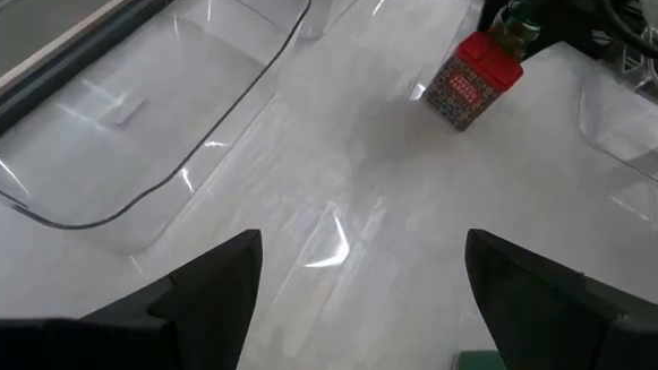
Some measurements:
Operator: please estimate depth for point x=477, y=346
In cm, please. No need to be exact. Return JSON.
Robot: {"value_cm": 32}
Operator: what is distance of point x=231, y=293 to the camera
In cm, please. No need to be exact. Return JSON.
Robot: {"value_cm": 8}
Operator: Could you estimate how far point x=92, y=142 is from the camera? In cm, please. No need to be exact. Return JSON.
Robot: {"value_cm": 31}
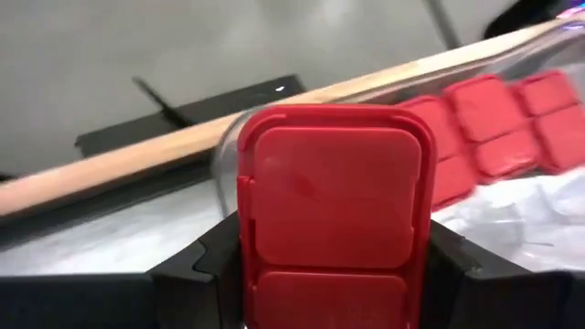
Operator: please estimate depth for point x=487, y=92
In cm, please. No need to be exact. Return JSON.
Robot: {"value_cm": 18}
Operator: what is distance of point x=474, y=152 to the camera
In cm, please. No need to be exact. Return JSON.
Robot: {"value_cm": 17}
Operator: Could you estimate how far point x=464, y=212 is from the camera? In cm, please. No need to be exact. Return JSON.
Robot: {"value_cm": 26}
